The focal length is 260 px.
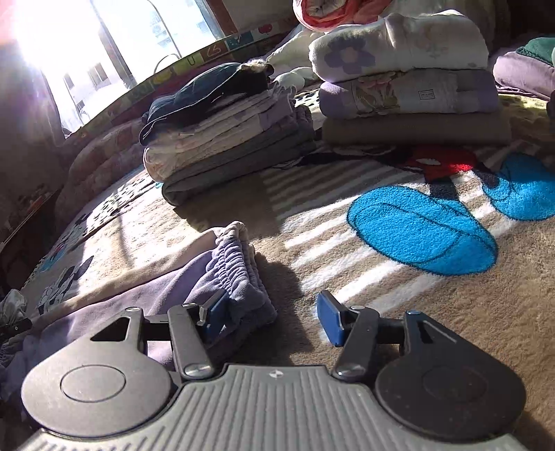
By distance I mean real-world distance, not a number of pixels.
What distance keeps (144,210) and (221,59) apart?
1.301 metres

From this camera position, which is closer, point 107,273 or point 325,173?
point 325,173

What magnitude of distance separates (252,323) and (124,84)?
1.850 meters

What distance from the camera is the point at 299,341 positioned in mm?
141

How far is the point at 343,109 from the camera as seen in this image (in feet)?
0.894

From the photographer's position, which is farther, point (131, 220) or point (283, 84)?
point (283, 84)

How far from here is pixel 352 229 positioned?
0.638 ft

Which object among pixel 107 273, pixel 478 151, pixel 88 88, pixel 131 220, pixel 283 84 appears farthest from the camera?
pixel 88 88

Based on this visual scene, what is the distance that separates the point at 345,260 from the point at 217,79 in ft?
3.783

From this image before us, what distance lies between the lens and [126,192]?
0.739m

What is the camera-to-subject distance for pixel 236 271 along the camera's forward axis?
15.1 centimetres

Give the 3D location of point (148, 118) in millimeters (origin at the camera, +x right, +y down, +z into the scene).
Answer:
(-583, -536, 1017)

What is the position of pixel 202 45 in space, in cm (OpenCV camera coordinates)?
(-46.2, -121.8, 129.6)

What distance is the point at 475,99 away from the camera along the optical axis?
6.82 inches

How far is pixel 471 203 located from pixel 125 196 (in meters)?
0.809

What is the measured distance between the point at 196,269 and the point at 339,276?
104 millimetres

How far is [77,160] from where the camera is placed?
1.116 metres

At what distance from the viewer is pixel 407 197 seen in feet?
0.643

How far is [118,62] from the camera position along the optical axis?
1.210 metres

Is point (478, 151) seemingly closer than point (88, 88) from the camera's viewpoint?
Yes

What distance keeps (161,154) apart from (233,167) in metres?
0.116

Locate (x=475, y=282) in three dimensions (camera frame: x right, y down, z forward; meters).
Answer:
(0.117, 0.028, 0.114)

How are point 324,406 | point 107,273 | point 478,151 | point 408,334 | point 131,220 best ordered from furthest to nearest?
point 131,220 → point 107,273 → point 478,151 → point 408,334 → point 324,406
